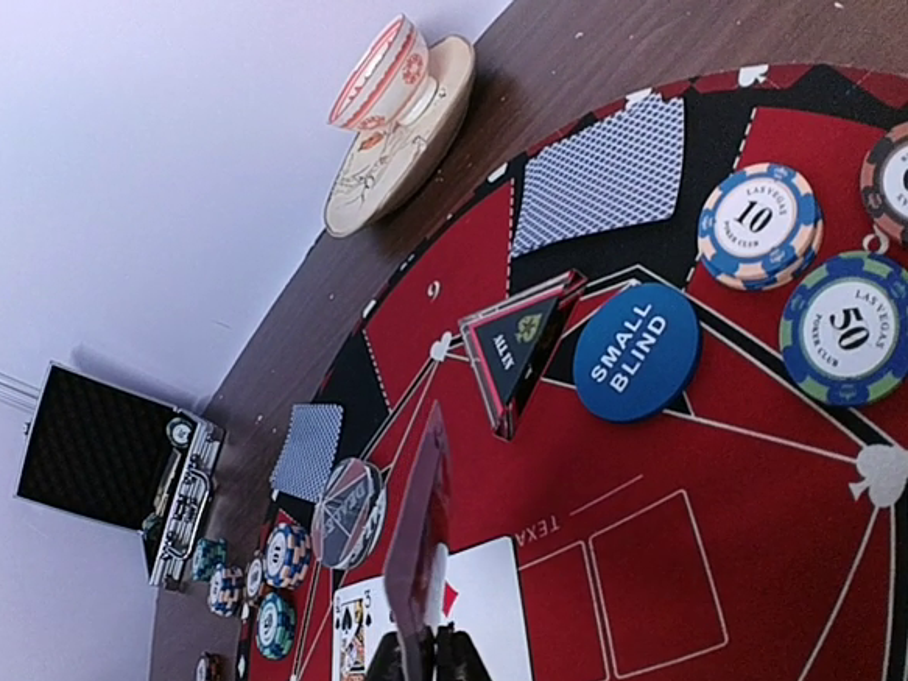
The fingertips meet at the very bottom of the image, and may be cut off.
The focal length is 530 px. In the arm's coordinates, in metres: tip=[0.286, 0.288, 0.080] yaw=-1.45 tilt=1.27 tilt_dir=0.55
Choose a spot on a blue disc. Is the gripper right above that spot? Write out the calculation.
Blue disc: pixel (636, 359)
Spot straight below the gripper: (625, 651)
Offset right in the image ≈ 0.025 m
Offset up in the image ≈ 0.086 m
Image right, in the arm's axes = (cos(yaw), sin(yaw)) = (cos(-1.45), sin(-1.45)) = (0.121, -0.993)
Image up, in the arm's axes = (-sin(yaw), cos(yaw)) = (0.993, 0.121)
Move = offset right × image right + offset up × image up = 0.025 × (0.121, -0.993) + 0.086 × (0.993, 0.121) = (0.088, -0.014) m
Target = tip + move = (0.286, 0.288) + (0.088, -0.014) = (0.374, 0.274) m
Length of the move = √(0.088² + (-0.014)²) = 0.089 m
Lined up (within 0.02 m)? 0.089 ≥ 0.02, so no
